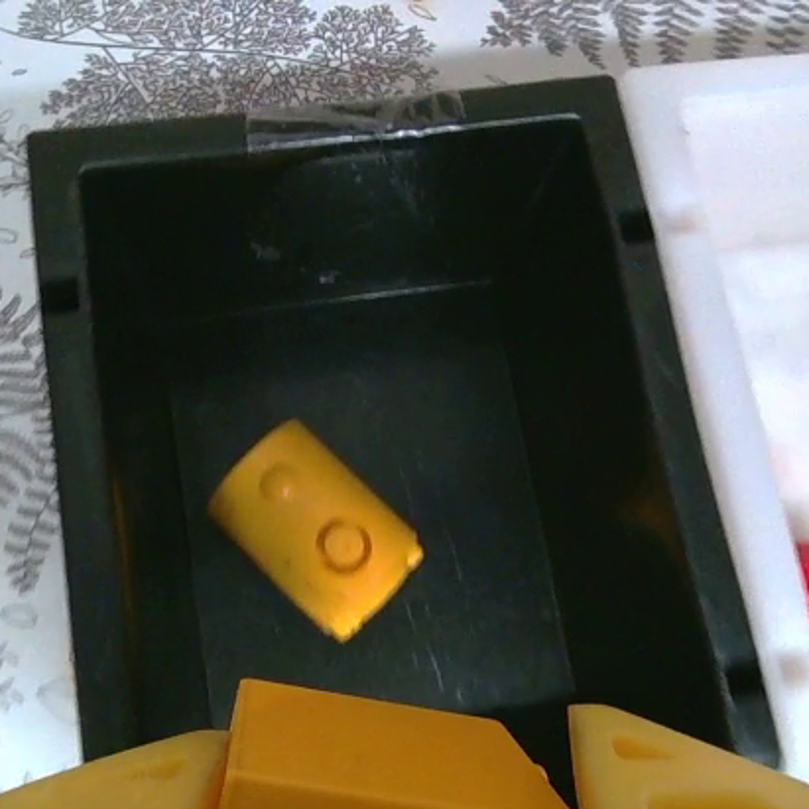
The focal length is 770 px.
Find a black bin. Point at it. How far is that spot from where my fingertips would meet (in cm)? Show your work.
Where the fingertips would meet: pixel (387, 754), depth ≈ 9.4 cm
Black bin: pixel (437, 294), depth ≈ 22.6 cm
Ahead = object depth - fingertip depth = 22.6 - 9.4 = 13.2 cm
Right of the fingertips ≈ 1.7 cm
Down from the fingertips ≈ -8.7 cm
Distance = √(ahead² + right² + down²) = √(13.2² + 1.7² + (-8.7)²) = 15.9 cm
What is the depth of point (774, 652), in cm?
13.8
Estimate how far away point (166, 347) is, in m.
0.216
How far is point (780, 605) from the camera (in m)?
0.139
